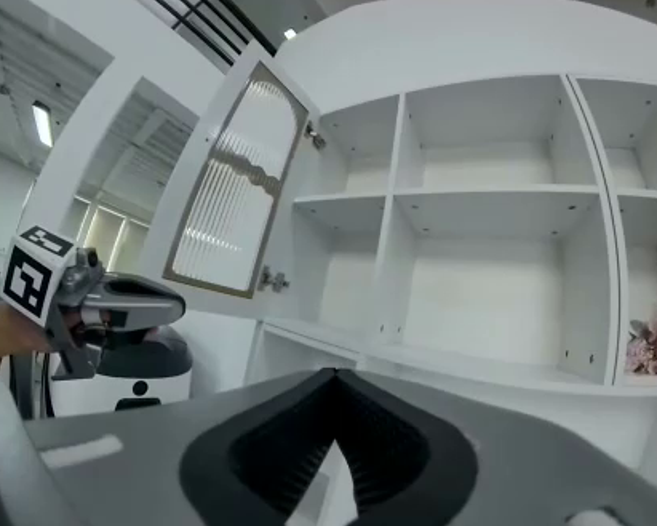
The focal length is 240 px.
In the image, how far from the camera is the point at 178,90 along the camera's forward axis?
3.961 ft

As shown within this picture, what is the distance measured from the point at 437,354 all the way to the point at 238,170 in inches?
22.72

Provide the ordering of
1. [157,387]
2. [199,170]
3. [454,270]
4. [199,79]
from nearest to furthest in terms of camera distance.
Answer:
[199,170]
[454,270]
[157,387]
[199,79]

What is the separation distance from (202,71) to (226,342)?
174.6cm

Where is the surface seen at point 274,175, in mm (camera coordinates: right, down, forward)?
(-135, -216, 568)

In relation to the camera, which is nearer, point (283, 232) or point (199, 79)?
point (283, 232)

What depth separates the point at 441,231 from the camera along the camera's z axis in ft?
1.915

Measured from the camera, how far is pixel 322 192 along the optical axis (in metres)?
0.728

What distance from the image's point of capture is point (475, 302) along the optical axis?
53.9 centimetres

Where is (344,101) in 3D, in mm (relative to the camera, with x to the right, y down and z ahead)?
(71, -762, 1009)

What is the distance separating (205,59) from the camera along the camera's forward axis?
50.71 inches

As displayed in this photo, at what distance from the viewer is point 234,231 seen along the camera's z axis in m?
0.496

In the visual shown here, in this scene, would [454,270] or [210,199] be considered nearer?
[210,199]

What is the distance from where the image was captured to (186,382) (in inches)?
31.11

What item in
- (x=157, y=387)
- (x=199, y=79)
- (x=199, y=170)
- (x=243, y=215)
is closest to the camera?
(x=199, y=170)

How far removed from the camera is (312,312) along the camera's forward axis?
2.398 ft

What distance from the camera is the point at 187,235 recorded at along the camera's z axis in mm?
416

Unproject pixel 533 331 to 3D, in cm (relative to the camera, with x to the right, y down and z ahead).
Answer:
(46.9, 16.2, 44.5)

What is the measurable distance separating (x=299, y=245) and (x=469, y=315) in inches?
18.85

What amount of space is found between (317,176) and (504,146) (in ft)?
1.879

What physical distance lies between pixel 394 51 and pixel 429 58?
23.4cm

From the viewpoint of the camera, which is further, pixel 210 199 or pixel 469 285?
pixel 469 285

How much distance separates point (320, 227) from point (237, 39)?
2.246 m
